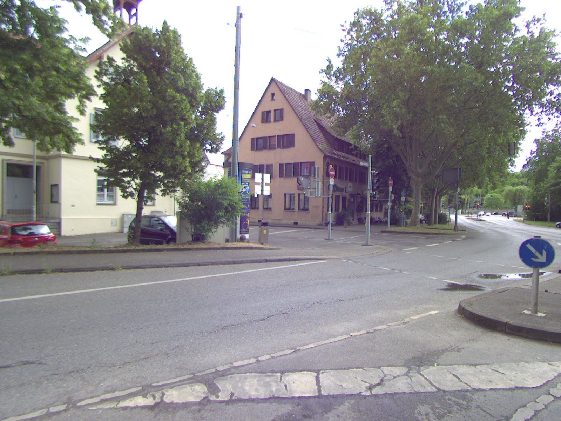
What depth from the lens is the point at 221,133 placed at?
11792 mm

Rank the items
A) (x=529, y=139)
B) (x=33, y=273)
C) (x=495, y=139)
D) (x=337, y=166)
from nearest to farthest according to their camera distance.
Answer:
(x=33, y=273), (x=495, y=139), (x=337, y=166), (x=529, y=139)

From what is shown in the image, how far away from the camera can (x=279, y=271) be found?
849 cm

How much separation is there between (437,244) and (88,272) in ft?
48.1

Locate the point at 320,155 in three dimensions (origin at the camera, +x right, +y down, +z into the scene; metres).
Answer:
(3.78, -4.93, 32.31)

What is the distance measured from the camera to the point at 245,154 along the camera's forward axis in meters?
37.4

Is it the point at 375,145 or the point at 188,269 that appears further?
the point at 375,145

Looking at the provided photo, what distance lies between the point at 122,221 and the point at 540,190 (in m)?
80.7

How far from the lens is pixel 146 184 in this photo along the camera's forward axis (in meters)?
12.2

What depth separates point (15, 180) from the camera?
2164cm

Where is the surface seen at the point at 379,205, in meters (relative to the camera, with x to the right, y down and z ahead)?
(13.46, -0.62, 46.92)

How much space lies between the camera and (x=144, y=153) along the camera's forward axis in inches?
406

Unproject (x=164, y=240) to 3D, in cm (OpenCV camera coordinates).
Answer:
(-420, 104, 1254)

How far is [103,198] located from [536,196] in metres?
88.2

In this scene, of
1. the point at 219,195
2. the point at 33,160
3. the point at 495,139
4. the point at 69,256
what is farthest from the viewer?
the point at 495,139

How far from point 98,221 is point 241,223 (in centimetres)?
1016

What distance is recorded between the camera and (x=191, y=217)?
1223cm

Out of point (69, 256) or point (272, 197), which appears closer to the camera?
point (69, 256)

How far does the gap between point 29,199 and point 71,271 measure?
18.6 meters

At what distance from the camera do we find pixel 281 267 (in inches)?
353

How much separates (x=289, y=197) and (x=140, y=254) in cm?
2584

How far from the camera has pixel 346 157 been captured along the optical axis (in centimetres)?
3646

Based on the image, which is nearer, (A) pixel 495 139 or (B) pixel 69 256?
(B) pixel 69 256
